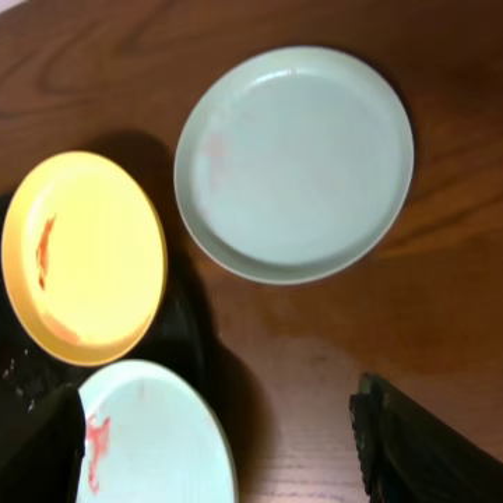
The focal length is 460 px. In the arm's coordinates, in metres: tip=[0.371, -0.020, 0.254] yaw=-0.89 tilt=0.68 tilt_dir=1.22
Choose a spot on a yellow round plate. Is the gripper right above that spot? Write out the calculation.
Yellow round plate: pixel (85, 257)
Going straight down, the gripper lands at: (342, 343)
Error right in the picture ≈ -0.226 m
Error up in the picture ≈ 0.071 m
Picture right, in the arm's axes = (cos(yaw), sin(yaw)) = (cos(-0.89), sin(-0.89)) = (0.629, -0.777)
Picture up, in the arm's axes = (-sin(yaw), cos(yaw)) = (0.777, 0.629)
Move = error right × picture right + error up × picture up = -0.226 × (0.629, -0.777) + 0.071 × (0.777, 0.629) = (-0.087, 0.220) m
New position = tip + move = (0.371, -0.020) + (-0.087, 0.220) = (0.284, 0.200) m
Length of the move = √((-0.087)² + 0.220²) = 0.237 m
Lined up (within 0.02 m)? 0.237 ≥ 0.02, so no
